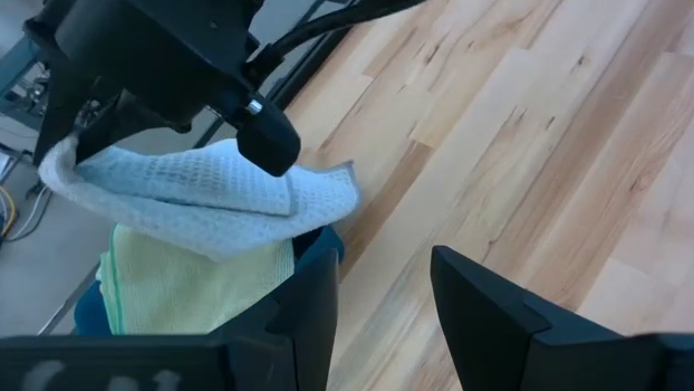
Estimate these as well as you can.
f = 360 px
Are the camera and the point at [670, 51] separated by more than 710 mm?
No.
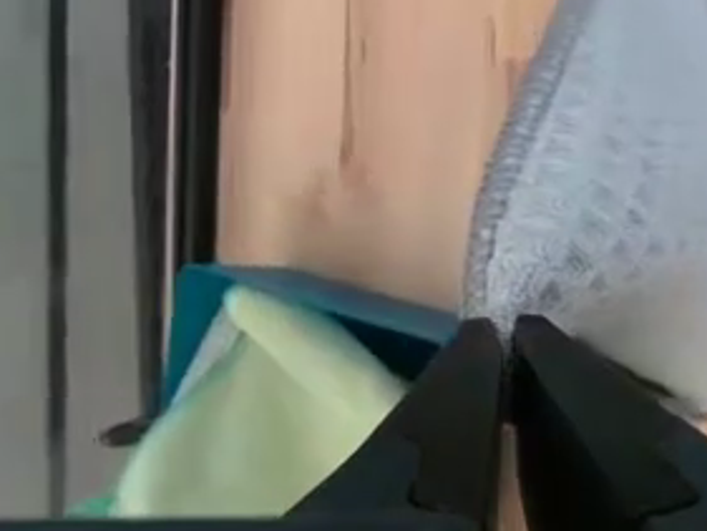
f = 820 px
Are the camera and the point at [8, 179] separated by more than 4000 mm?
No.
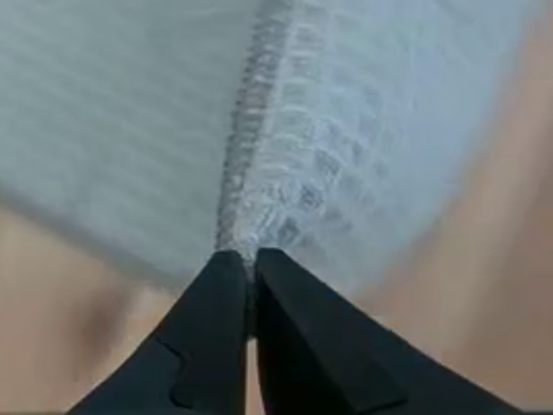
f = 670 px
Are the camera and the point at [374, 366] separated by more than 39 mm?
Yes.
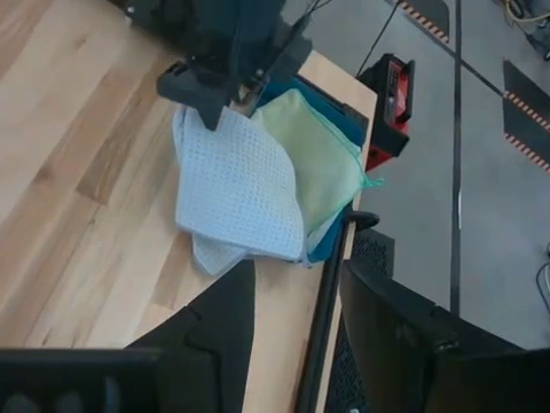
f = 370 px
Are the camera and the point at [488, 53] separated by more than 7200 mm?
No.
